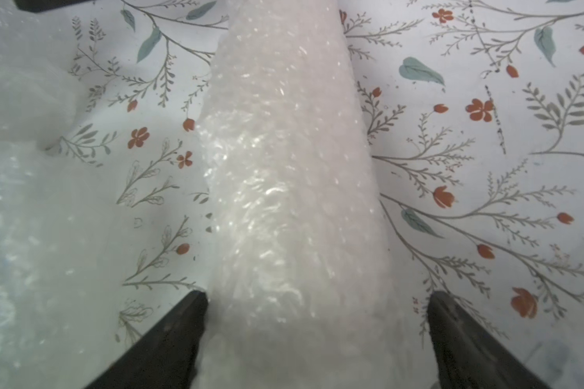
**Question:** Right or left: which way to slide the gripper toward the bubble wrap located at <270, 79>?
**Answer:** left

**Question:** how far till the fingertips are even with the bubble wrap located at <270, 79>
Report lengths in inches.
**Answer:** 2.3 in

